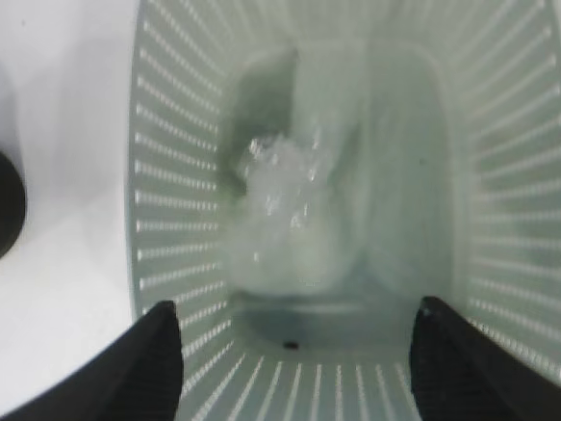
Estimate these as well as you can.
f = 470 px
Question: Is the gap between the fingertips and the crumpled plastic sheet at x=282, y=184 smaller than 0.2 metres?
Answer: yes

